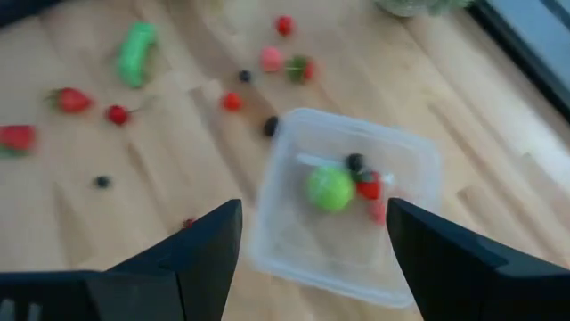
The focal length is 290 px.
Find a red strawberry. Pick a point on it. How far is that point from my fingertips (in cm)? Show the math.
Where the fingertips would meet: pixel (315, 210), depth ≈ 10.9 cm
Red strawberry: pixel (16, 134), depth ≈ 35.0 cm
Ahead = object depth - fingertip depth = 35.0 - 10.9 = 24.1 cm
Right of the fingertips ≈ -34.3 cm
Down from the fingertips ≈ -5.2 cm
Straight-line distance = sqrt(ahead^2 + right^2 + down^2) = sqrt(24.1^2 + (-34.3)^2 + (-5.2)^2) = 42.2 cm
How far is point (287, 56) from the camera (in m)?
0.401
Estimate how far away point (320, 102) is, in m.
0.384
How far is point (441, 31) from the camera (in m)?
0.414
